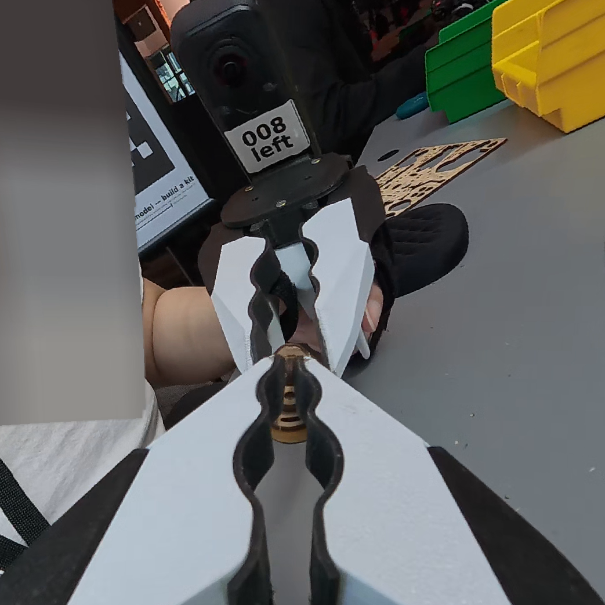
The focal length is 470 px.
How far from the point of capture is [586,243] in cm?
30.6

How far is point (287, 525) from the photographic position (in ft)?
0.711

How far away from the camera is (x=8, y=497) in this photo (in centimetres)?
23.3

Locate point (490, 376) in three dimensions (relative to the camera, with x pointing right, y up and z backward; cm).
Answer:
(9.7, -4.2, -24.3)

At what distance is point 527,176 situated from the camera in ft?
1.449

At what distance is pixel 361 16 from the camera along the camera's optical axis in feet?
4.454

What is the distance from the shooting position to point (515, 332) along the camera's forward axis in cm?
26.5

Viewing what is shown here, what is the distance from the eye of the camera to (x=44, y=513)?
0.246 meters

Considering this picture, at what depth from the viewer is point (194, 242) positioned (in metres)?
0.966

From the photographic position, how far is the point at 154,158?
855 millimetres

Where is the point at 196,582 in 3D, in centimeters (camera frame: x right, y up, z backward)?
(-1.6, -4.1, -6.1)

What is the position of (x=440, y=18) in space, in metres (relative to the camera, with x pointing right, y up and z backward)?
(0.283, 0.562, -1.120)

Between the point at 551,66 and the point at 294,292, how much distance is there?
34.0cm
